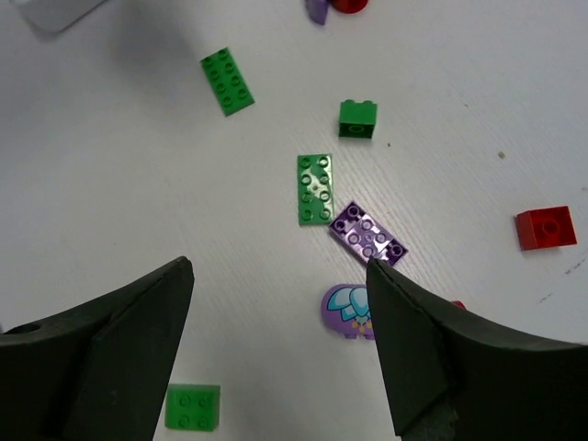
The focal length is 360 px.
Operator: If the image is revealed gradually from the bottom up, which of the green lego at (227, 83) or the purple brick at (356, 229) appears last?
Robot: the green lego
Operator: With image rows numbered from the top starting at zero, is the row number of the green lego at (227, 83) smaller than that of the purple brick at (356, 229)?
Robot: yes
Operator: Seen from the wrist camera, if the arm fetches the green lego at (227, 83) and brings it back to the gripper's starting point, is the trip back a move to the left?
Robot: no
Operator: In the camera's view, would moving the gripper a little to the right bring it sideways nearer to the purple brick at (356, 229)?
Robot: yes
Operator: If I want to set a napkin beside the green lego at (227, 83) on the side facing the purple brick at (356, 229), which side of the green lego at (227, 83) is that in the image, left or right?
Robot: right
